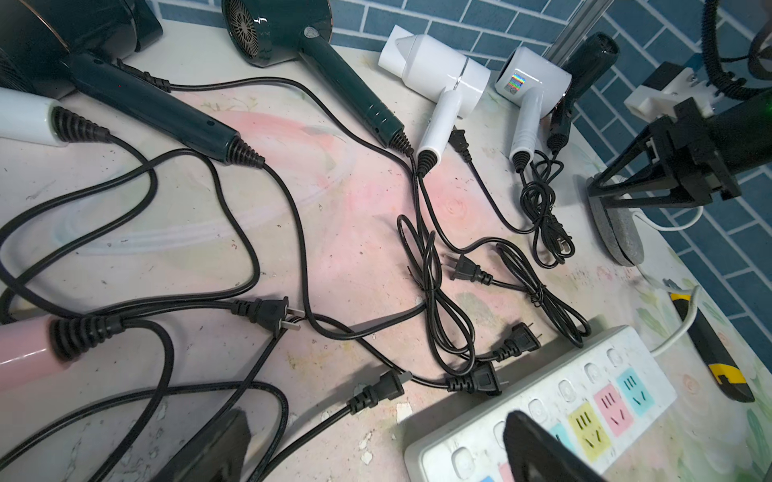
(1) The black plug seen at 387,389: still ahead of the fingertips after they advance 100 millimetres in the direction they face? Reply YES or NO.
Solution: NO
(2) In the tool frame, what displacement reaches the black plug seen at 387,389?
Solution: 7 millimetres to the right / 79 millimetres down / 72 millimetres forward
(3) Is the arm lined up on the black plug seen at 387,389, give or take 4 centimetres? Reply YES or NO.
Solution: NO
